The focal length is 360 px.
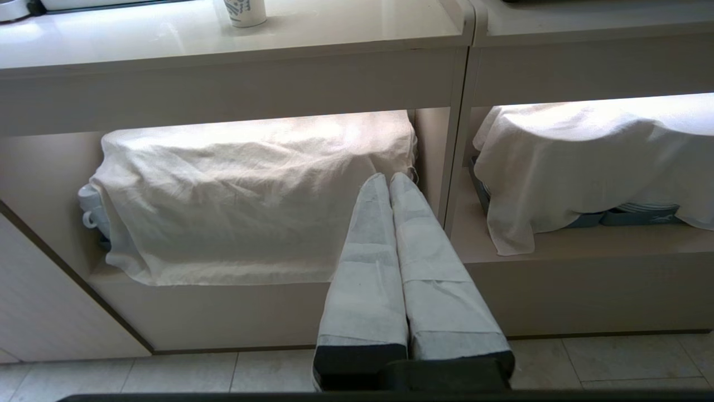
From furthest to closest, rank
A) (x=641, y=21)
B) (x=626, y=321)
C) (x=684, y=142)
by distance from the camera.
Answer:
(x=626, y=321)
(x=684, y=142)
(x=641, y=21)

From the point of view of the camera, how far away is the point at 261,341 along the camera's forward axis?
1058mm

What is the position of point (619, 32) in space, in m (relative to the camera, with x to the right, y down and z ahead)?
(0.332, -0.221, 0.458)

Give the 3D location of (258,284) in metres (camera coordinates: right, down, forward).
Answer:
(-0.231, 0.181, 0.828)

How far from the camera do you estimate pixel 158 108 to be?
528 millimetres

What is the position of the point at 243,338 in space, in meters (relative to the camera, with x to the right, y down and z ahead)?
(-0.333, 0.382, 1.038)

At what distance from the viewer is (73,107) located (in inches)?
20.62

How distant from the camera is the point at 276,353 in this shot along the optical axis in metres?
1.09

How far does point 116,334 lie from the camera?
0.99 meters

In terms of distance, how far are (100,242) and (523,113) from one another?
3.341 feet

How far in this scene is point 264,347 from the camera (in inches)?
42.61

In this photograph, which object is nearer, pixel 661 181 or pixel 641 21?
pixel 641 21

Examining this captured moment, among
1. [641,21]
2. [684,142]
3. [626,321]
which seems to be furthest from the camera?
[626,321]

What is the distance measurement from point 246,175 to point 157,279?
0.32 meters

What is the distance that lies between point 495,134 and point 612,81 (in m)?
0.29

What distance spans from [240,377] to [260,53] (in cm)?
93.8

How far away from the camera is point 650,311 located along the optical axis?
3.170 feet

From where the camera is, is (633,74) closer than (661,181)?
Yes

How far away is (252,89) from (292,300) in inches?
21.81

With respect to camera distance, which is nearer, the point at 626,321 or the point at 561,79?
the point at 561,79

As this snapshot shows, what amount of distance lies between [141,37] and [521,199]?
765 millimetres

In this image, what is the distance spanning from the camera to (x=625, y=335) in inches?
41.85

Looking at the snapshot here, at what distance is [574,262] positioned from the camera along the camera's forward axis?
2.671 feet
